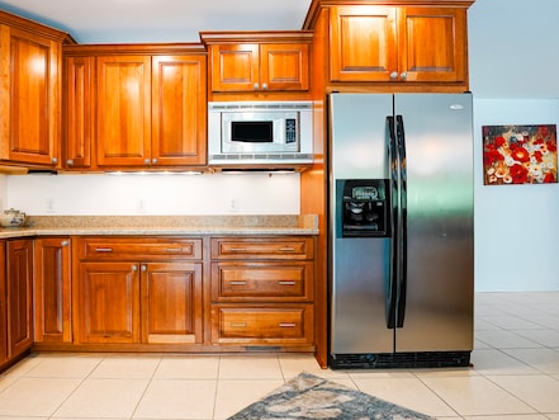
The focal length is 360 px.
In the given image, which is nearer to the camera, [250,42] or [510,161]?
[250,42]

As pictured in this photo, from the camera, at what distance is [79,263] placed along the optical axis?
8.16 feet

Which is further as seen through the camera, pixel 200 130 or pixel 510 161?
pixel 510 161

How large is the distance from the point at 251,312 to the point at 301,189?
3.92 feet

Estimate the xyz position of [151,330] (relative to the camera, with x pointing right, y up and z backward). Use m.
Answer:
(-0.95, -0.89, -2.55)

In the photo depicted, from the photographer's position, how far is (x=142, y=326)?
254 cm

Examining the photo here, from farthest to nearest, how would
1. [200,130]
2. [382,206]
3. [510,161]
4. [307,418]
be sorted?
1. [510,161]
2. [200,130]
3. [382,206]
4. [307,418]

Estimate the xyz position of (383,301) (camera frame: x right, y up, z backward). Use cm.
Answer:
(66, -60, -248)

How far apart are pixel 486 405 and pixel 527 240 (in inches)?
148

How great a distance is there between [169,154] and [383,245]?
1780 mm

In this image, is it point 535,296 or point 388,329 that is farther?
point 535,296

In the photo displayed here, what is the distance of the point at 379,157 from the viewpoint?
8.08 ft

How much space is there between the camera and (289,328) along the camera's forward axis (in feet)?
8.69

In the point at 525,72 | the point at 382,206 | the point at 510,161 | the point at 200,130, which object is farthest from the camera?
the point at 510,161

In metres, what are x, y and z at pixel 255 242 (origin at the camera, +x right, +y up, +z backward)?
(-0.19, -0.24, -2.63)

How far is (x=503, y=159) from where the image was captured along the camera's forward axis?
513 cm

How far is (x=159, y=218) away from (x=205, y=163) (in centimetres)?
73

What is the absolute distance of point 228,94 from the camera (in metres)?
2.81

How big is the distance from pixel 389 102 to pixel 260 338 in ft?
6.09

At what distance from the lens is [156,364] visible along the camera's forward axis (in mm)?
2432

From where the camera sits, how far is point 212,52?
2.77 meters

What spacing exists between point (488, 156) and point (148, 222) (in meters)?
4.44

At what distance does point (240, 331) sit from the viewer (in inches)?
103
